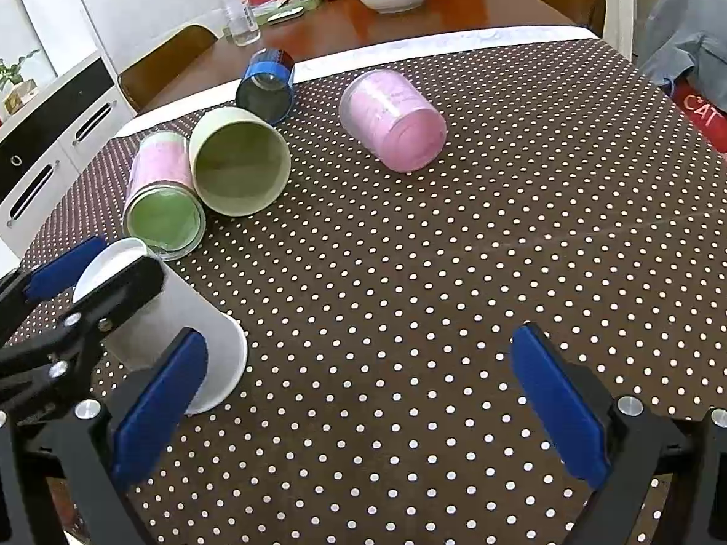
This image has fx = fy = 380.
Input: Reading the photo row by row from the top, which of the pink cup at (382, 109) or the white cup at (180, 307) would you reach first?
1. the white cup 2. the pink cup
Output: 2. the pink cup
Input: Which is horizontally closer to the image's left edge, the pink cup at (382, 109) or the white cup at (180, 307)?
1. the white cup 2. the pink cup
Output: 1. the white cup
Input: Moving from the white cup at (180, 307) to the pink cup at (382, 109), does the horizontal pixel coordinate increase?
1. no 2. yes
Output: 2. yes
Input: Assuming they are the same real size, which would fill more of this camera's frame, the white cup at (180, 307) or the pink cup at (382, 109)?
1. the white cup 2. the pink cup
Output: 1. the white cup
